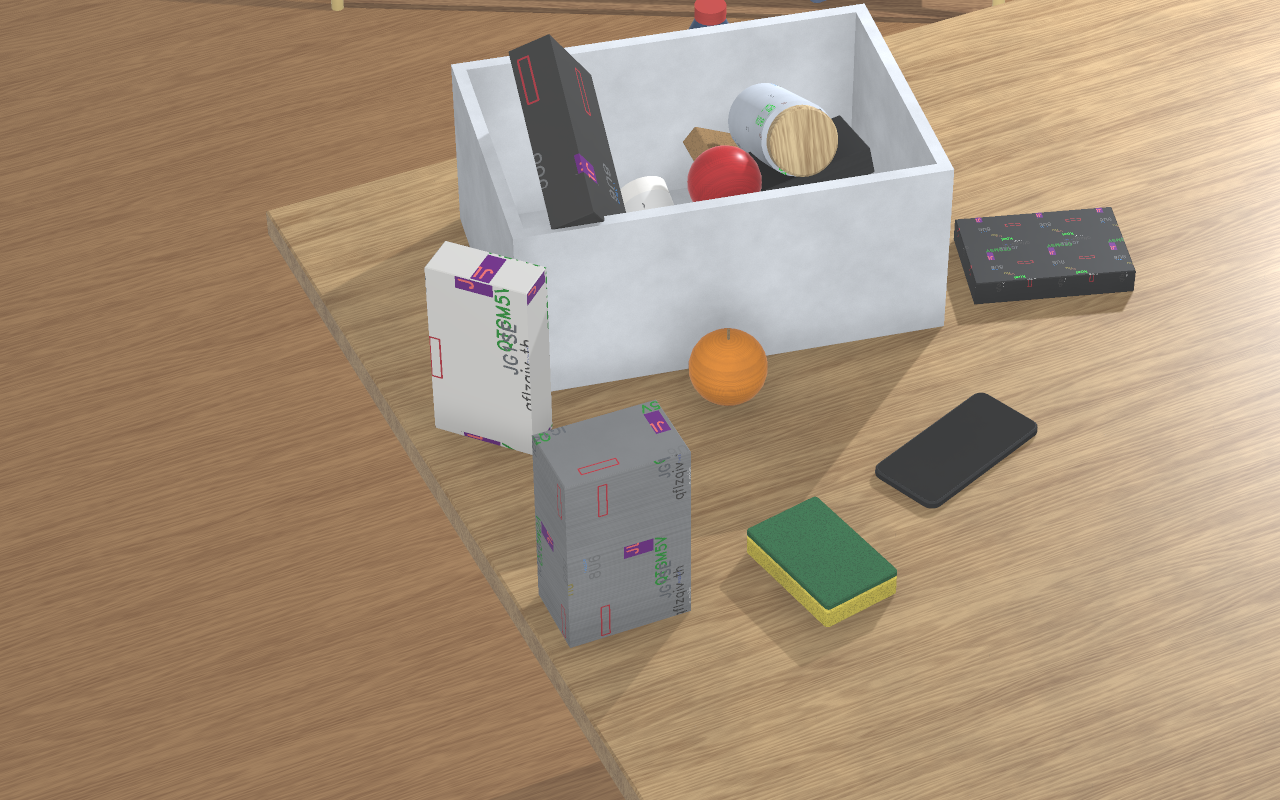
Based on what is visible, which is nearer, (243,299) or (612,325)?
(612,325)

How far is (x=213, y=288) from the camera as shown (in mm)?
3852

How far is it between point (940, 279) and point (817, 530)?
313mm

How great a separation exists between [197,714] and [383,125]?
1048mm

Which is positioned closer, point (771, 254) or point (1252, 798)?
point (1252, 798)

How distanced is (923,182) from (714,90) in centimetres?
28.0

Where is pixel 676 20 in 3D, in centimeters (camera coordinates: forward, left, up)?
(427.8, -4.9, 50.7)

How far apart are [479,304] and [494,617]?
0.876 metres

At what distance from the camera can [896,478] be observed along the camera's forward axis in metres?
2.644

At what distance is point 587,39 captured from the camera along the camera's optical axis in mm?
4246

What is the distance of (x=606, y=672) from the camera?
248.9 cm

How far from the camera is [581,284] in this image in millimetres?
2679

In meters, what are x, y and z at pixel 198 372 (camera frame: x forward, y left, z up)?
(3.732, 0.514, 0.032)

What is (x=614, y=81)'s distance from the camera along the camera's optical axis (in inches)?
112.73

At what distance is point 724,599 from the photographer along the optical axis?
2549 mm

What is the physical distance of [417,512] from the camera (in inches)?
139.57

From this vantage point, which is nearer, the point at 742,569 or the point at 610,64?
the point at 742,569
